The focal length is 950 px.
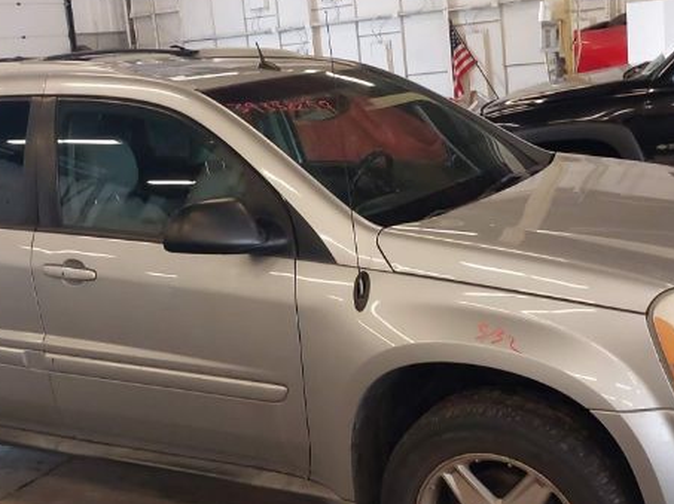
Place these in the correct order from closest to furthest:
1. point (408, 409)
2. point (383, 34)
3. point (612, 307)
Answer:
1. point (612, 307)
2. point (408, 409)
3. point (383, 34)

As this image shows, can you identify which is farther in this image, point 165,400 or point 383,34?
point 383,34

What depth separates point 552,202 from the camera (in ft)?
9.52

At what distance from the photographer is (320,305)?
2.63 m

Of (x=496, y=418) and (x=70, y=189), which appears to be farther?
(x=70, y=189)

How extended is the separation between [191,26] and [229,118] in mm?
13813

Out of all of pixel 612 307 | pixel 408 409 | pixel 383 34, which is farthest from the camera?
pixel 383 34

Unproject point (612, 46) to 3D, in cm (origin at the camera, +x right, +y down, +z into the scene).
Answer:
(306, -229, 1049)

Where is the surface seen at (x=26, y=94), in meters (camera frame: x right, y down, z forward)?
(-1.09, -0.56, 3.29)

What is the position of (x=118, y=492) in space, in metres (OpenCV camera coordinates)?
(-0.86, 0.94, 3.75)

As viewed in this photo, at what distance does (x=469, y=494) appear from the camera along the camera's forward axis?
2.52 m

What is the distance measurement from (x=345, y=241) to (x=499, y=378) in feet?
1.82

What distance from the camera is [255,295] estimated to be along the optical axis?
2.74m

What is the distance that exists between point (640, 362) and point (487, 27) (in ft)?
37.2

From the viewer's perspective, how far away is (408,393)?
271 centimetres

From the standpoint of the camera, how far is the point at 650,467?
2270 mm

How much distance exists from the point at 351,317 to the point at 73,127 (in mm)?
1265

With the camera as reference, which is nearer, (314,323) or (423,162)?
(314,323)

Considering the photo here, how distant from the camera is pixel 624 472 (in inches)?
94.0

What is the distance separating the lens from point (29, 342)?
10.5 ft

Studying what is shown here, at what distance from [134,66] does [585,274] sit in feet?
5.88

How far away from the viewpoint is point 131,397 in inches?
120

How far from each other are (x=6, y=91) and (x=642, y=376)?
7.72 ft
